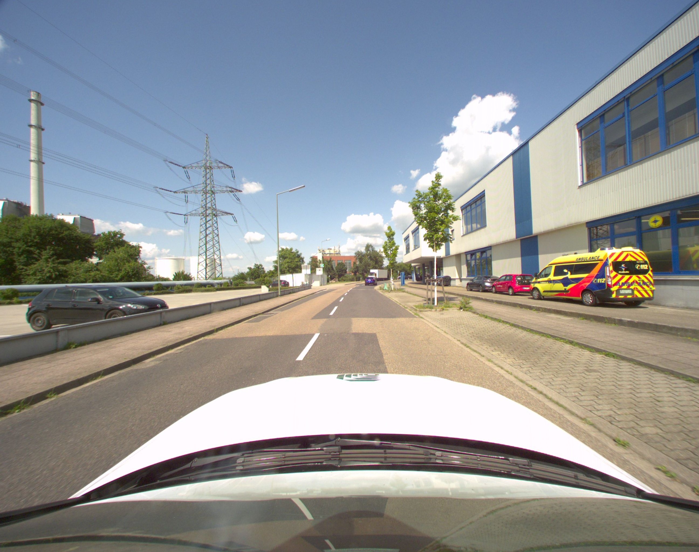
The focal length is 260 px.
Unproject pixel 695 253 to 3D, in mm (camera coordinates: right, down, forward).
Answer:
(13645, -817, 10458)

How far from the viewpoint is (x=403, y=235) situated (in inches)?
2152

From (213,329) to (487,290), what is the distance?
66.5 feet

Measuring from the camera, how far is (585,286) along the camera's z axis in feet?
37.3

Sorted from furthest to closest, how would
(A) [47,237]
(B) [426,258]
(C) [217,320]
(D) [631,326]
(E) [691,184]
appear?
(A) [47,237] → (B) [426,258] → (E) [691,184] → (C) [217,320] → (D) [631,326]

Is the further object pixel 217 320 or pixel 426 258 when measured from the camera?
pixel 426 258

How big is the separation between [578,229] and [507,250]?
7.22 m

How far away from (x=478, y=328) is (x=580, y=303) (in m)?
8.96

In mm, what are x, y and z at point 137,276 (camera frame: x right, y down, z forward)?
(-38358, 285, 46297)

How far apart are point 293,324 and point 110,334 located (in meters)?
4.61

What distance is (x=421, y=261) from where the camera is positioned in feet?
154

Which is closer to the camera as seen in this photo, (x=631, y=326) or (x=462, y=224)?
(x=631, y=326)

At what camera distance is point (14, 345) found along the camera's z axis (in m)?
5.12

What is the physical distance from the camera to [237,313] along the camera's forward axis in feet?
36.1

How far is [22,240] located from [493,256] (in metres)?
81.2

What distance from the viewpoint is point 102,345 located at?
574cm

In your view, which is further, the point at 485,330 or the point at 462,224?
the point at 462,224

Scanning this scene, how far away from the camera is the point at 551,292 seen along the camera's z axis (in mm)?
13328

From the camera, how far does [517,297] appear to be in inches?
661

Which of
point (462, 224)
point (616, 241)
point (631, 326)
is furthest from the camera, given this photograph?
point (462, 224)

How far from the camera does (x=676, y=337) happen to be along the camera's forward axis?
16.6ft

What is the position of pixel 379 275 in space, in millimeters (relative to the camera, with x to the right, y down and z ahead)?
(7547, 267, 79387)

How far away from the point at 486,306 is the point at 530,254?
428 inches
